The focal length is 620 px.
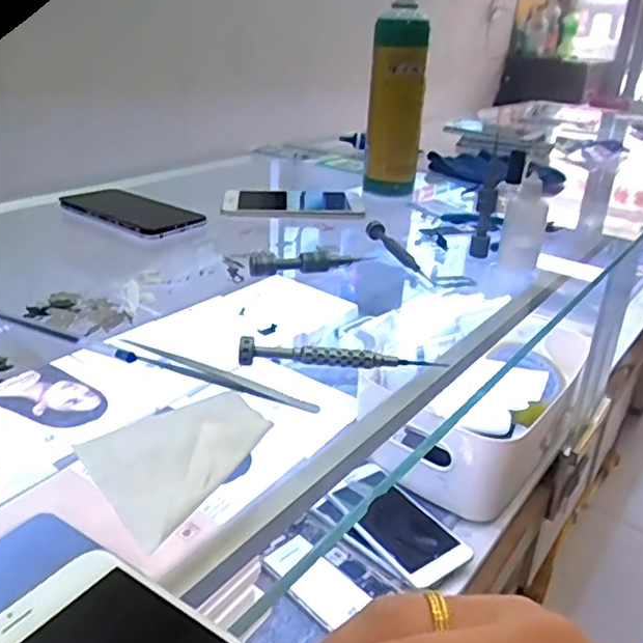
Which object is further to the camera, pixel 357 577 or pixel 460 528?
pixel 460 528

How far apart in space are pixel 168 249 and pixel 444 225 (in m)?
0.285

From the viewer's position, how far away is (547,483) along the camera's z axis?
81.2 centimetres

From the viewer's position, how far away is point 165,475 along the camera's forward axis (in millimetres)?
289

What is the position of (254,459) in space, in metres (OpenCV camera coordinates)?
(-0.071, 0.146, 0.660)

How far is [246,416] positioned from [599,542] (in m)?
1.552

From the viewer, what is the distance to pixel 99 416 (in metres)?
0.700

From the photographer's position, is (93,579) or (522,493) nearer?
(93,579)

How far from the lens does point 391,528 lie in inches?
28.62

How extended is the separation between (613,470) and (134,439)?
1683 millimetres

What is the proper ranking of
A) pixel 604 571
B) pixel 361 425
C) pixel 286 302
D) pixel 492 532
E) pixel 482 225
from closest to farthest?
pixel 361 425, pixel 482 225, pixel 492 532, pixel 286 302, pixel 604 571

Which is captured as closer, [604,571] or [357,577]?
[357,577]

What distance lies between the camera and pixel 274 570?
57.6cm

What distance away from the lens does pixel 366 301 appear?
1.010 metres

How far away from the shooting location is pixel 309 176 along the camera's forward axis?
0.900 m

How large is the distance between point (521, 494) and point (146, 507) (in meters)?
0.522

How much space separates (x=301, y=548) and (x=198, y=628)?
402 millimetres

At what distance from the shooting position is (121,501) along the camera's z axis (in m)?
0.275

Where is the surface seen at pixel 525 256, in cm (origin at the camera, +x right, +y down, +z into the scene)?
(17.6, -5.6, 53.1)

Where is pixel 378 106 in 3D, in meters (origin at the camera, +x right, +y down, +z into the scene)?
(0.065, -0.249, 0.704)

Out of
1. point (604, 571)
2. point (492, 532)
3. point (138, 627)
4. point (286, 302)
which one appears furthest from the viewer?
point (604, 571)

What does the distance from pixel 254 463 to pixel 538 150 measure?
0.726 metres

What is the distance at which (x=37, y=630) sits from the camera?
21.5 cm
